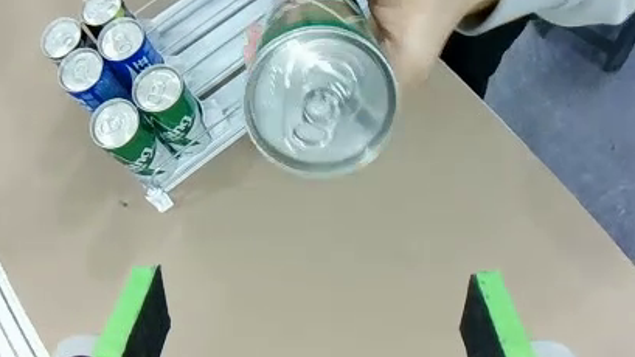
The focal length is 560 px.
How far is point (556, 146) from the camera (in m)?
1.53
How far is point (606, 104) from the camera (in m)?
1.56
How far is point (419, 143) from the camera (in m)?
0.64
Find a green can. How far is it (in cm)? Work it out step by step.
Location: (121, 132)
Edge pixels: (115, 157), (145, 128)
Apparent span = sqrt((145 - 115)^2 + (157 - 128)^2) = 42 px
Actual span ≈ 4.1 cm
Distance from the camera = focal length * actual span / apparent span = 560 * 4.1 / 42 = 54.7 cm
